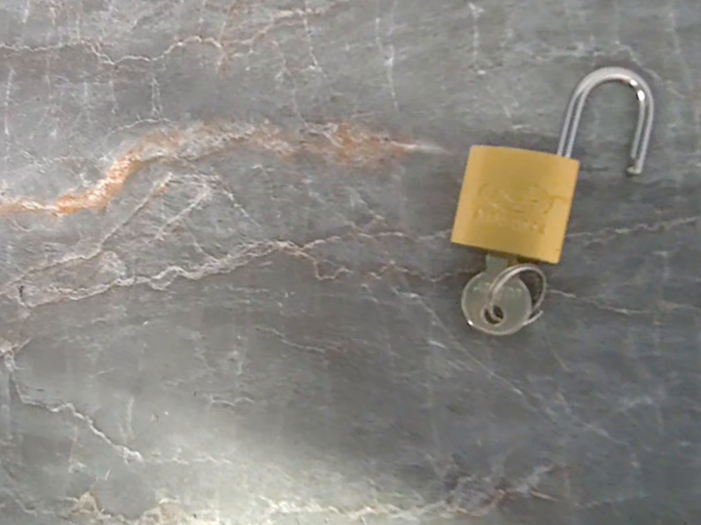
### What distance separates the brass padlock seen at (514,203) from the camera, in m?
I'd estimate 0.160 m.

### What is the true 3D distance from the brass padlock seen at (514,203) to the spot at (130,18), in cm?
That's roughly 12.9 cm.

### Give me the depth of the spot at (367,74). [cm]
17.7 cm from the camera.

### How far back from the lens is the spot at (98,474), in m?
Maybe 0.174 m.

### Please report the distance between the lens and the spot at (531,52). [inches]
About 6.8 in.

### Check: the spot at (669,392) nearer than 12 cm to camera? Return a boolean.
False

